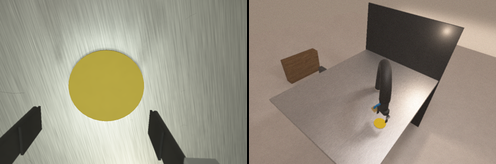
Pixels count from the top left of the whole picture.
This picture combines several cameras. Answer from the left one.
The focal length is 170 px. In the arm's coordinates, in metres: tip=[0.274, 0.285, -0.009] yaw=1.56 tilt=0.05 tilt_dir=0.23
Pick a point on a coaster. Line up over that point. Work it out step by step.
Coaster: pixel (106, 85)
Spot straight below the gripper: (99, 88)
Offset right in the picture ~ 0.008 m
Offset up in the picture ~ 0.003 m
Picture right, in the arm's axes = (cos(yaw), sin(yaw)) = (cos(1.56), sin(1.56)) = (0.011, 1.000)
Picture up, in the arm's axes = (-sin(yaw), cos(yaw)) = (-1.000, 0.011)
Move = offset right * picture right + offset up * picture up = 0.008 * (0.011, 1.000) + 0.003 * (-1.000, 0.011) = (-0.003, 0.008) m
Goal = tip + move = (0.274, 0.285) + (-0.003, 0.008) = (0.271, 0.293) m
Distance to move = sqrt((-0.003)**2 + 0.008**2) = 0.009 m
Lined up before moving (within 0.02 m)? 0.009 < 0.02, so yes
